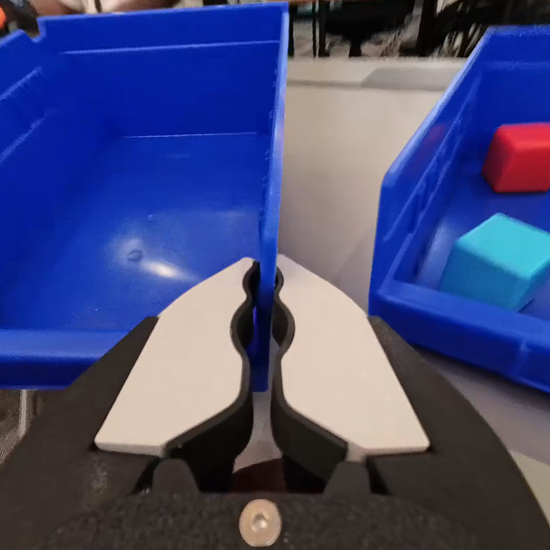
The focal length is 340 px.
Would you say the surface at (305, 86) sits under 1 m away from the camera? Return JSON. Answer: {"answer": true}
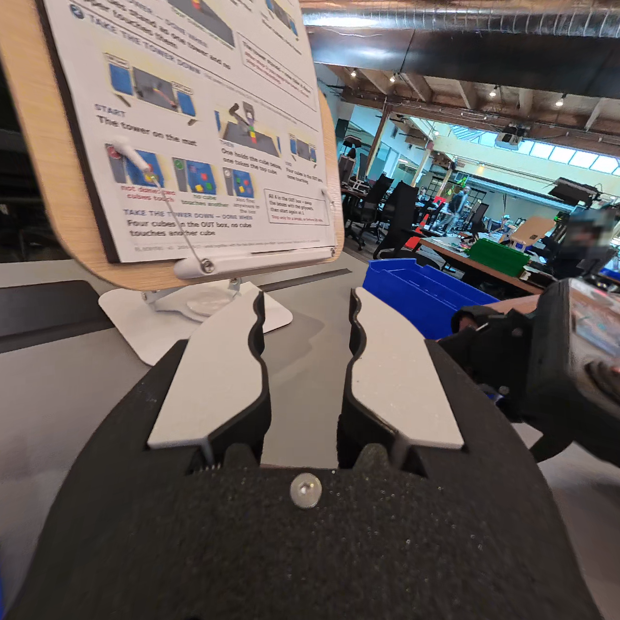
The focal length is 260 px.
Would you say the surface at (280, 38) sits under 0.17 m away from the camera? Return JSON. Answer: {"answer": false}
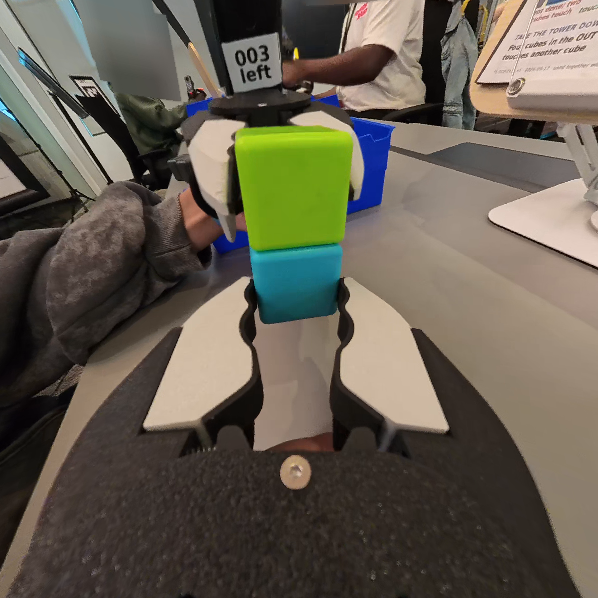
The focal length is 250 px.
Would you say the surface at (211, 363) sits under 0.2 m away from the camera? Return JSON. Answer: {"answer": true}
